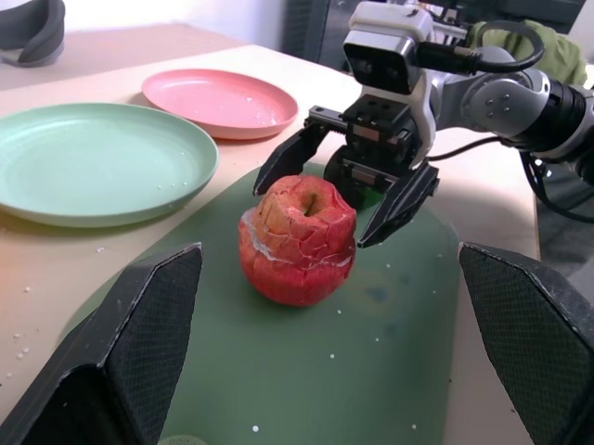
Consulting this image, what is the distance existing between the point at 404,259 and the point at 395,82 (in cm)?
13.4

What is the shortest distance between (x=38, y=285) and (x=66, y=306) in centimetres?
2.6

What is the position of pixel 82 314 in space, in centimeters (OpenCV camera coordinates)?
(-12.0, 5.1, 20.4)

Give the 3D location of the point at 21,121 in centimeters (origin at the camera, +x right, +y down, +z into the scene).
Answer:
(-24.5, -9.2, 32.4)

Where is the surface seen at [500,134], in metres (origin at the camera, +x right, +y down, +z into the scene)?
(0.176, -0.078, 0.313)

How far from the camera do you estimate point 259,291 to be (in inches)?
9.34

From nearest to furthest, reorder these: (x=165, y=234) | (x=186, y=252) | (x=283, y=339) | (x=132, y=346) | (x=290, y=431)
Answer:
(x=132, y=346), (x=186, y=252), (x=290, y=431), (x=283, y=339), (x=165, y=234)

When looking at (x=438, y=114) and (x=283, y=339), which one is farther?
(x=438, y=114)

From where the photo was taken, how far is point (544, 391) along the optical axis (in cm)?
6.8

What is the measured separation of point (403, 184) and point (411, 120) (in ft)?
0.184

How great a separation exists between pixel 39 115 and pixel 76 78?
6.96 inches

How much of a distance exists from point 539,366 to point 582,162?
337mm

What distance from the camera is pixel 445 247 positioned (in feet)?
1.021

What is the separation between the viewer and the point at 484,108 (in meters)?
0.291

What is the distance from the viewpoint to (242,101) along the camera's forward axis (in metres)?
0.505

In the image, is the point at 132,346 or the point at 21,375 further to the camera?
the point at 21,375

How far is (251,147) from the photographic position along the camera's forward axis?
1.344 ft

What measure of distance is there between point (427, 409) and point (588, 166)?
0.272m

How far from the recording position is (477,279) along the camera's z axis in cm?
9.2

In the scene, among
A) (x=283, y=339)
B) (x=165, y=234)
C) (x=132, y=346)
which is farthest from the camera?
(x=165, y=234)

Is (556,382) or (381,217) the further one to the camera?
(381,217)

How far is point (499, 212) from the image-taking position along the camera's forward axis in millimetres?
384

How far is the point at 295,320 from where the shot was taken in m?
0.224
